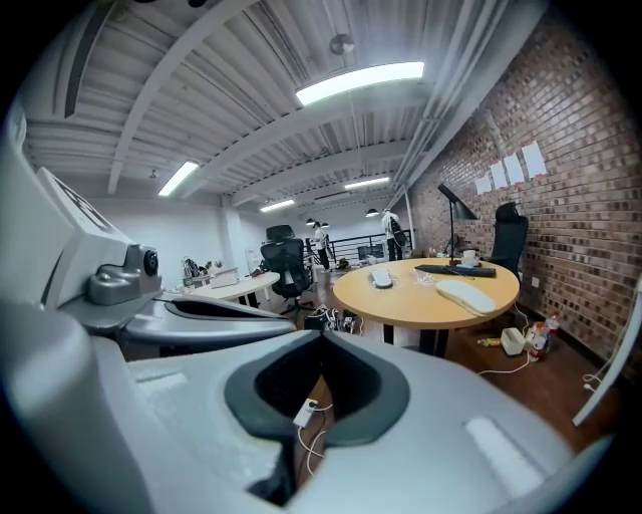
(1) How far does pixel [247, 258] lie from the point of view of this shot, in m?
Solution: Looks like 4.840 meters.
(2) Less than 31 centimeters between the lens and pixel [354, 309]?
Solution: no
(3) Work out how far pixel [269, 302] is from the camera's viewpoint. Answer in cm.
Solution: Roughly 289.1 centimeters from the viewpoint.
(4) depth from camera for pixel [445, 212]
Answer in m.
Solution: About 2.532 meters from the camera.
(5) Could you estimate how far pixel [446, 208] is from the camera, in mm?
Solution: It's about 2476 millimeters away.
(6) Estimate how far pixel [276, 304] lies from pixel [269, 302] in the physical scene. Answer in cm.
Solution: ~24.9 centimeters
